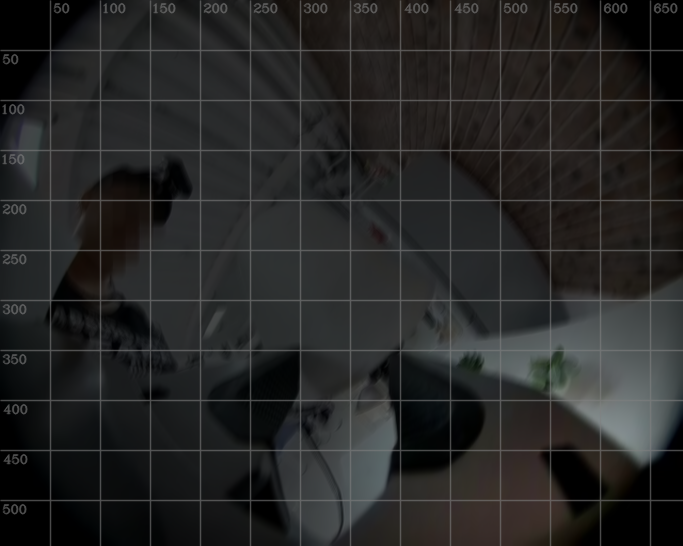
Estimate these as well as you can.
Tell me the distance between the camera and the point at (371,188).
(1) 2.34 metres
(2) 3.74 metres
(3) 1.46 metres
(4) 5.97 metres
(3) 1.46 metres
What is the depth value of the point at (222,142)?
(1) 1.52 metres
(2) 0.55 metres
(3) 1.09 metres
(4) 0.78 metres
(3) 1.09 metres
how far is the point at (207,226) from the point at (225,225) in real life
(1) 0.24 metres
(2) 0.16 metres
(1) 0.24 metres
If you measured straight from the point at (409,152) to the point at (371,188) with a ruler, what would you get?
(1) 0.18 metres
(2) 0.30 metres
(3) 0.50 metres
(3) 0.50 metres
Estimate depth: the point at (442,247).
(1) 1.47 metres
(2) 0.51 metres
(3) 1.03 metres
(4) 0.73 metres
(4) 0.73 metres
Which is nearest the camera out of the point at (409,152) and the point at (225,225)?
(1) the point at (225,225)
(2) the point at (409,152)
(2) the point at (409,152)
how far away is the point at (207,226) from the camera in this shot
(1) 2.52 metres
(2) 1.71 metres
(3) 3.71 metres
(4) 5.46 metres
(2) 1.71 metres
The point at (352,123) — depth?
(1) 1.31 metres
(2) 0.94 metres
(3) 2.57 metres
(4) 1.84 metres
(1) 1.31 metres
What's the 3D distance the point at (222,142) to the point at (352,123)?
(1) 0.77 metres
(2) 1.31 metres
(2) 1.31 metres
